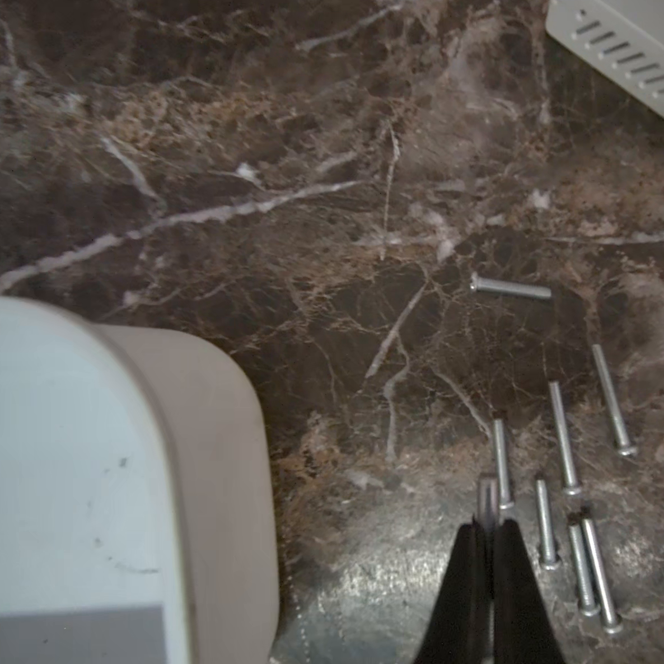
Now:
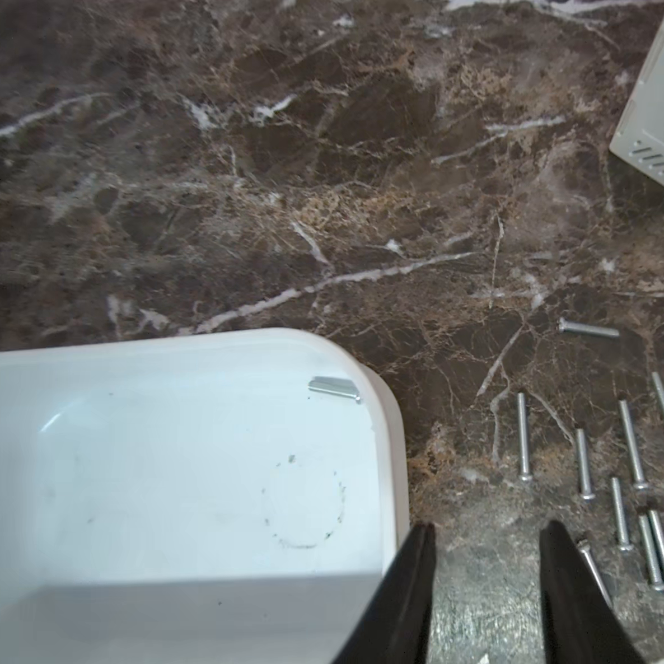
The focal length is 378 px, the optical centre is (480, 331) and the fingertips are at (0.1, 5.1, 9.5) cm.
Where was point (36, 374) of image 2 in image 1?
out of view
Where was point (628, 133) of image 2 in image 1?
out of view
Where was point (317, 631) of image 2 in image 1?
out of view
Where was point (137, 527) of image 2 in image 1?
out of view
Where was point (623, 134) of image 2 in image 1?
[560, 0]
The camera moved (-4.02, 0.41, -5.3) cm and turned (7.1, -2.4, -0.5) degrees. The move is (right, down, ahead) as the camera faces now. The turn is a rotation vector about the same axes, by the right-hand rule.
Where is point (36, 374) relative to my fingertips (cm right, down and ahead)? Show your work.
Match in image 1: out of view, so can't triangulate
Depth by eye: about 17.7 cm
Right of the camera: about -20.9 cm
Down from the camera: about 1.9 cm
Offset = (right, down, depth) - fingertips = (-20.9, 1.9, 17.7) - (0.1, 5.1, 9.5) = (-21.0, -3.2, 8.2) cm
Between the fingers? no
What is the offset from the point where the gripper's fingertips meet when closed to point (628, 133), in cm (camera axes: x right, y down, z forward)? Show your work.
Match in image 1: out of view, so can't triangulate
Depth by eye: about 20.0 cm
Right of the camera: about 7.8 cm
Down from the camera: about -9.8 cm
Offset = (right, down, depth) - fingertips = (7.8, -9.8, 20.0) - (0.1, 5.1, 9.5) = (7.7, -14.9, 10.5) cm
Between the fingers? no
